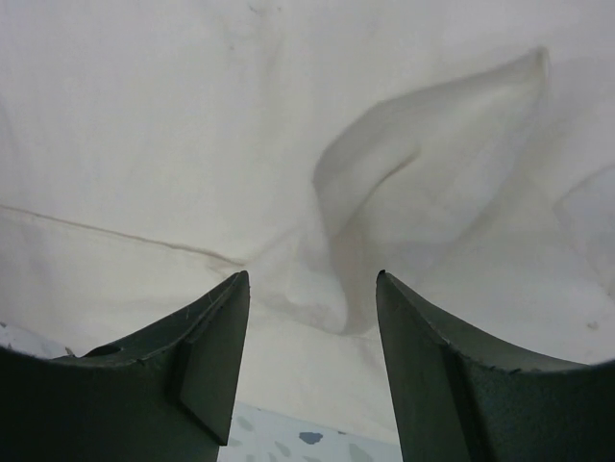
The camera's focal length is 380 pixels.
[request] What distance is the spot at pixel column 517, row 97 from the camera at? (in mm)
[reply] roughly 168 mm
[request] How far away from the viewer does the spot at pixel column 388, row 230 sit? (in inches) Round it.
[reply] roughly 8 in
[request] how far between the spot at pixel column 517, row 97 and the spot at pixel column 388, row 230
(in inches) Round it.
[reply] roughly 3 in
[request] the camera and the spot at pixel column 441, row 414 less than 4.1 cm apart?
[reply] nope
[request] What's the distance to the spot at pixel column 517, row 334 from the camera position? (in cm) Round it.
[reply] roughly 20 cm
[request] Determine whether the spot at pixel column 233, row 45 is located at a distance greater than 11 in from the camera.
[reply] nope
